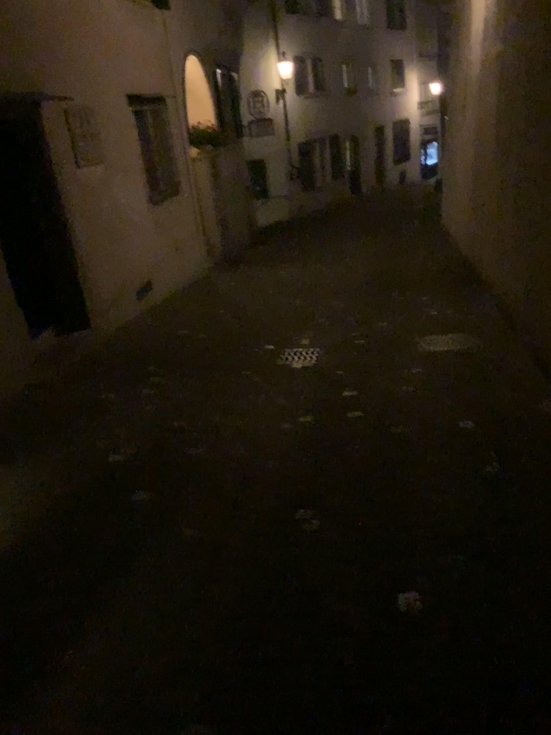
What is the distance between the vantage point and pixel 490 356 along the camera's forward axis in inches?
176

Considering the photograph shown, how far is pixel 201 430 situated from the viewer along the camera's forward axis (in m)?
3.88

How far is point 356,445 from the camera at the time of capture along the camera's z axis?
3.45 metres

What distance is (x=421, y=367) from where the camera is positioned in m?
4.48

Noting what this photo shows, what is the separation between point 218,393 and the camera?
453cm

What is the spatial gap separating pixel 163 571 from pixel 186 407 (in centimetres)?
189

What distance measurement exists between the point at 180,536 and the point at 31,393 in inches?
105

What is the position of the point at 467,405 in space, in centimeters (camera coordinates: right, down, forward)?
(120, 28, 378)

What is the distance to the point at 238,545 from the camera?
8.56 feet

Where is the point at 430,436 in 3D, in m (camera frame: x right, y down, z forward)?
(0.87, 0.43, 3.38)

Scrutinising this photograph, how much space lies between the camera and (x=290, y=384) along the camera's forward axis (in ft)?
14.9

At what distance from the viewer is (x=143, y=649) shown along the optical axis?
6.77 ft

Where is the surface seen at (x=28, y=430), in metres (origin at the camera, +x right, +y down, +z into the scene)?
(-1.63, 0.47, 4.03)

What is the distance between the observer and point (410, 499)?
2.77 m
